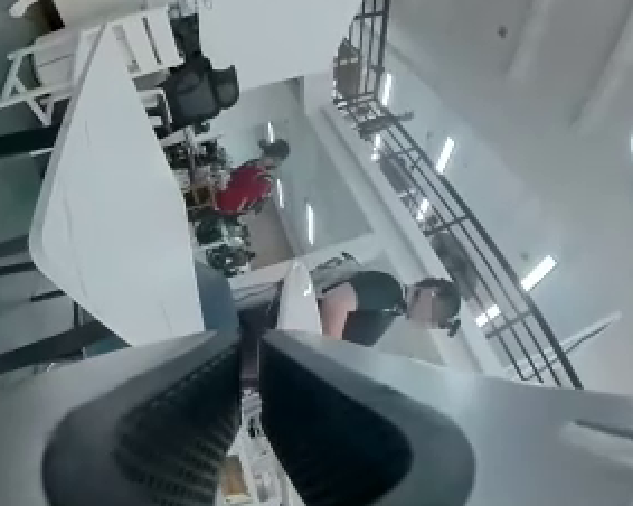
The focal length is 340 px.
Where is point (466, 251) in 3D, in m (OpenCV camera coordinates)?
(1.791, 0.034, 4.047)

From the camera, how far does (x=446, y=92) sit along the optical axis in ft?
18.58

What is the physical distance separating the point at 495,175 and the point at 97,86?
20.140ft

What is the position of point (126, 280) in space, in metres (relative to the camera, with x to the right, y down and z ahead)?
(-0.261, 0.049, 0.433)

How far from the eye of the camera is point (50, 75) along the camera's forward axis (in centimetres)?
125.2

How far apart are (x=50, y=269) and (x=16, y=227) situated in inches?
53.02

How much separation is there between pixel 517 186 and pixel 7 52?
6285 mm

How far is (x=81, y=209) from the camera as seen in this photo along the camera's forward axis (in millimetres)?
328

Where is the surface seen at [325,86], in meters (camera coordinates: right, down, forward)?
(0.180, -2.296, 4.335)

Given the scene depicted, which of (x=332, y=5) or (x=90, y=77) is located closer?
(x=90, y=77)

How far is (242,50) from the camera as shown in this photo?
213.4cm

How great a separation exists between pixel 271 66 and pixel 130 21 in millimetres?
1406

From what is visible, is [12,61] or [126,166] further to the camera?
[12,61]

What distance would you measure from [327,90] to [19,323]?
4507 millimetres

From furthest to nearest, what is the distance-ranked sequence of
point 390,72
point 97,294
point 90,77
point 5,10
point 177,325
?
point 390,72 > point 5,10 > point 177,325 > point 90,77 > point 97,294

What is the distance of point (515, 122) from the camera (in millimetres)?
4791

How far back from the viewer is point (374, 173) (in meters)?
4.05

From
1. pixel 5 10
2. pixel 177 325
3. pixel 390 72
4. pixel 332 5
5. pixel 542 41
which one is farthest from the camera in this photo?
pixel 390 72

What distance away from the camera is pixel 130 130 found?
0.60m

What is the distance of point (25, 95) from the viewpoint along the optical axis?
0.95 m

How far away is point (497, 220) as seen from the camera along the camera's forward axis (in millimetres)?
5811

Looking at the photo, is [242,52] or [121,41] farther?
[242,52]

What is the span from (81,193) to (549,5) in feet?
18.90
